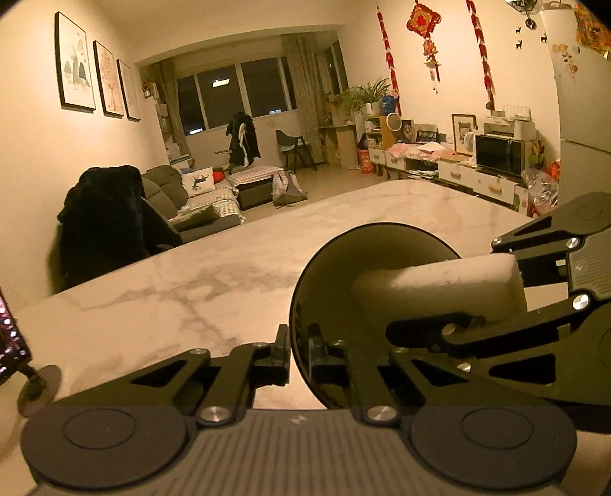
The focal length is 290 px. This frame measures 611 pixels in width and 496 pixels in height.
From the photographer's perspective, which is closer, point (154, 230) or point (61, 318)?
point (61, 318)

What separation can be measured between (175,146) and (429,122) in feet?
13.455

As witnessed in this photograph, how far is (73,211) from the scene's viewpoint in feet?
2.793

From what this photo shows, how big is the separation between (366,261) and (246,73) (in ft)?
19.556

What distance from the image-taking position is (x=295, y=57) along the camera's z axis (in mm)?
4684

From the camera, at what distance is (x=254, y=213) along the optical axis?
10.897 ft

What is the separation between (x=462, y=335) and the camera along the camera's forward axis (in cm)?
10.7

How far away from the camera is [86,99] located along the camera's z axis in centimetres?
130.3

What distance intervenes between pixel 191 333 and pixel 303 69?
6094 millimetres

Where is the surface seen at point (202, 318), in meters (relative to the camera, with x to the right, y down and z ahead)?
(-0.108, 0.059, 0.305)

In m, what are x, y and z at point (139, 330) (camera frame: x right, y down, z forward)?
(-0.195, 0.079, 0.303)

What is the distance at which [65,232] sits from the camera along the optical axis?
0.847m

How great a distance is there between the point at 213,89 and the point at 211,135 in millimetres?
974

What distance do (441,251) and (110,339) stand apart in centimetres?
36.5

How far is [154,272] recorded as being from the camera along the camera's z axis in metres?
0.442

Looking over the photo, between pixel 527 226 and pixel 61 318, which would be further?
pixel 61 318

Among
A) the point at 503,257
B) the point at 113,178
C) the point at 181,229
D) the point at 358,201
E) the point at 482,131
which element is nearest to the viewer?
the point at 503,257

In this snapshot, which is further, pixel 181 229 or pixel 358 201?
pixel 181 229

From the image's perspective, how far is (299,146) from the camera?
5.233 meters

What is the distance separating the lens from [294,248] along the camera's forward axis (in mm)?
416

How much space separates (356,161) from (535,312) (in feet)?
17.717

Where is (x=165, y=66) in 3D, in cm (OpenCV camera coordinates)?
(-246.0, -365.6, 386.5)

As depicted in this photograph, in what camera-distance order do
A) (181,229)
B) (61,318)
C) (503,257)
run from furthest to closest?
(181,229) > (61,318) > (503,257)
